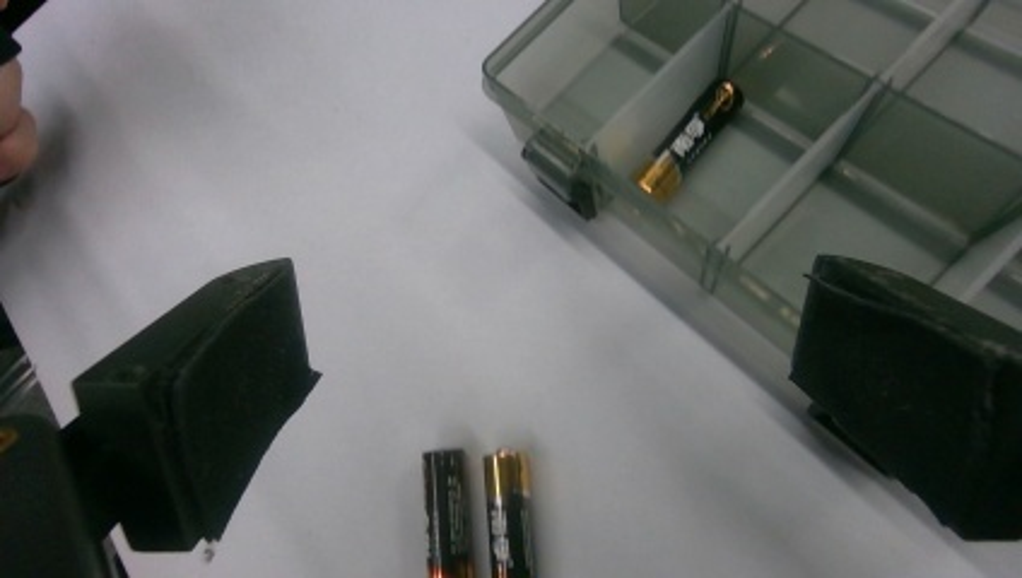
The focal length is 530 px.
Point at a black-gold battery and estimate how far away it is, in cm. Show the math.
Location: (504, 466)
Edges: (489, 514), (530, 512)
Size in pixels = sqrt((530 - 489)**2 + (514 - 512)**2) = 41 px
Real size ~ 1.2 cm
Distance from the camera = focal length * real size / size in pixels = 530 * 1.2 / 41 = 15.5 cm
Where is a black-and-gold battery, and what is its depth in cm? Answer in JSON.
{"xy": [719, 102], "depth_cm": 17.7}
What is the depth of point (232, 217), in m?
0.23
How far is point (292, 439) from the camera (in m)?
0.20
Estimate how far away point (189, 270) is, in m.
0.23
